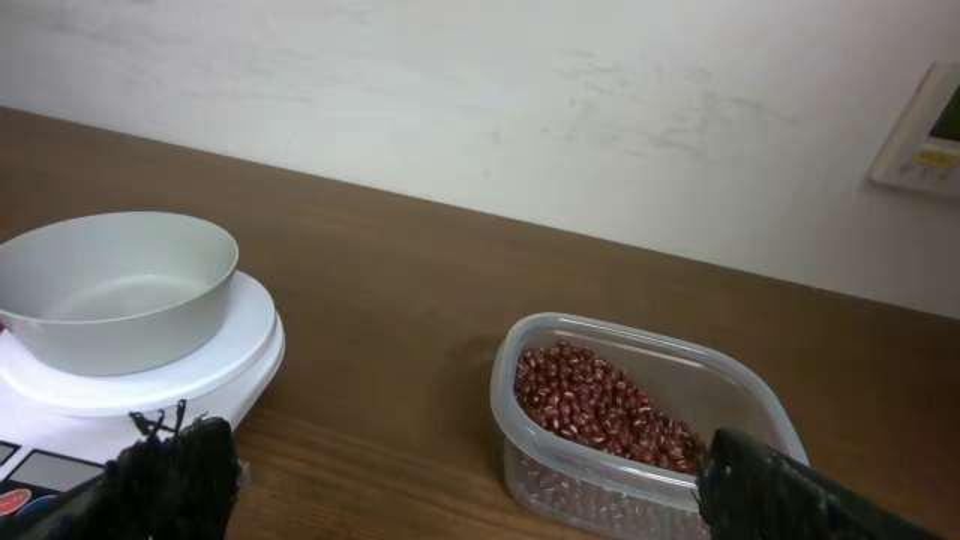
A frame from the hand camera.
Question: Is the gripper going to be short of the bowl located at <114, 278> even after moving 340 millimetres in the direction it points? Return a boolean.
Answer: false

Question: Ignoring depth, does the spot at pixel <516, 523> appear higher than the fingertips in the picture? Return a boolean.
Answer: False.

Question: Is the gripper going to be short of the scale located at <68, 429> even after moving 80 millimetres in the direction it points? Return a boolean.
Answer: true

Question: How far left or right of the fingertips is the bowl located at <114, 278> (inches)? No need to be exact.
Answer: Should be 9 inches to the left.

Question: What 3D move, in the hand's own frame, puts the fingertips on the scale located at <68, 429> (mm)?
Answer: Shift 207 millimetres to the left, 104 millimetres down and 115 millimetres forward.

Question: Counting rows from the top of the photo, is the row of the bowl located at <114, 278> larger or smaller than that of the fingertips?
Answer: The row number is smaller for the bowl located at <114, 278>.

